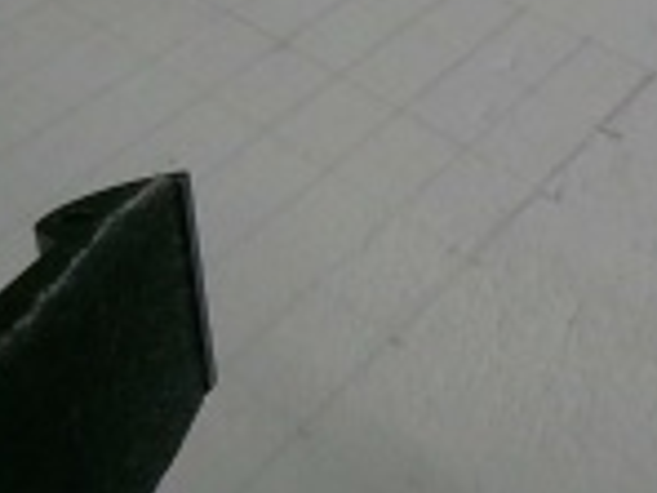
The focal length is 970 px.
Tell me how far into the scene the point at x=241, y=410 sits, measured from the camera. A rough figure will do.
It's 18 centimeters away.

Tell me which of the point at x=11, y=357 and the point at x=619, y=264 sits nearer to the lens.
Looks like the point at x=11, y=357.

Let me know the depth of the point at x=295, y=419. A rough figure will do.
Somewhere near 18 centimeters.

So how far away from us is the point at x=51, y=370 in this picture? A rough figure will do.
7 centimeters, roughly.

